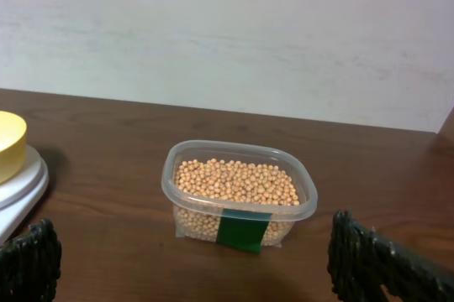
Please say whether the green label lies to the right of the robot's hand.
yes
Checking: how far is the green label from my camera right now?
0.282 metres
